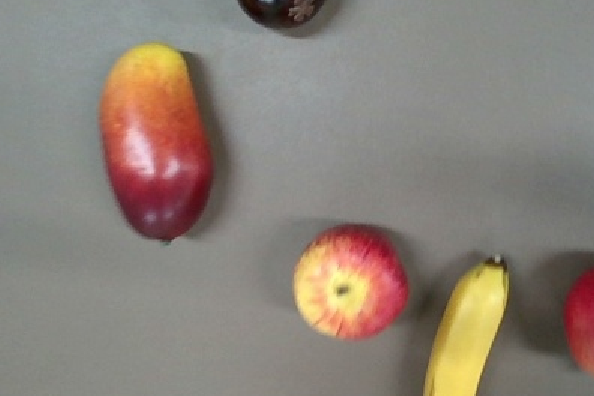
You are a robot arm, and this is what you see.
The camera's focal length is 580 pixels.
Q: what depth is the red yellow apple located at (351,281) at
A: 13.8 in
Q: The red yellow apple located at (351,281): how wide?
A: 2.7 in
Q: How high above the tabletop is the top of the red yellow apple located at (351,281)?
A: 2.6 in
